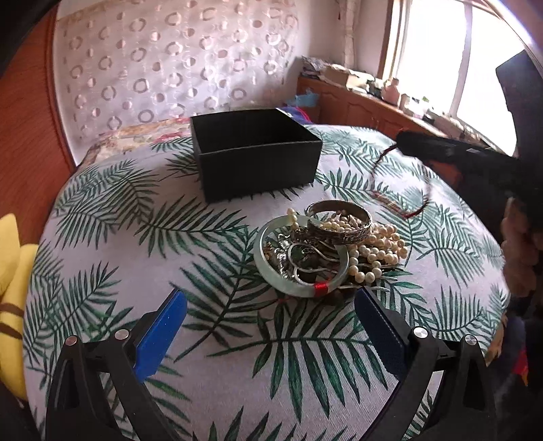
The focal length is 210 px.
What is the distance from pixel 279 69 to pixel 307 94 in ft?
1.31

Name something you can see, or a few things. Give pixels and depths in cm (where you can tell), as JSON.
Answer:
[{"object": "pearl necklace", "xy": [377, 251]}, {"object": "jade bangle", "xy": [298, 288]}, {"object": "bracelet", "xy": [412, 214]}, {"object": "leaf-print bedsheet", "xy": [204, 356], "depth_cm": 11.2}, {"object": "wooden cabinet", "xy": [356, 105], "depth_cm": 133.6}, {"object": "black open box", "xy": [255, 159], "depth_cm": 18.5}]

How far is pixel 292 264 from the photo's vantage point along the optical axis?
14.5cm

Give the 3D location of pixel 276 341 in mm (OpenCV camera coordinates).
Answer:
(4, 73, 124)

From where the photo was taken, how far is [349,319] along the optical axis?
5.39 inches

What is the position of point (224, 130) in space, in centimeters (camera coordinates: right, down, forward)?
(-6.5, -13.9, 26.1)

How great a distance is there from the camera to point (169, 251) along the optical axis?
6.42 inches

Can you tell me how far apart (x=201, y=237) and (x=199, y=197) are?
0.06 m

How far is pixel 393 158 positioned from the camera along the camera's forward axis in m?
0.34

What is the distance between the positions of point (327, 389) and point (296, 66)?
244.4cm

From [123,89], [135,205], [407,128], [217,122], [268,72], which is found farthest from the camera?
[268,72]

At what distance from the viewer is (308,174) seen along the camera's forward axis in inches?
8.93

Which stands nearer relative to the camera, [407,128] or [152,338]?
[152,338]

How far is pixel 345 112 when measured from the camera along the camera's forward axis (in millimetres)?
1465

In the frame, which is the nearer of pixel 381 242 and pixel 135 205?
pixel 381 242

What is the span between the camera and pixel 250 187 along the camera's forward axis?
20.9 cm

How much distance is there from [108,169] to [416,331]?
393 millimetres

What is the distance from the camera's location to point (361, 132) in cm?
40.8
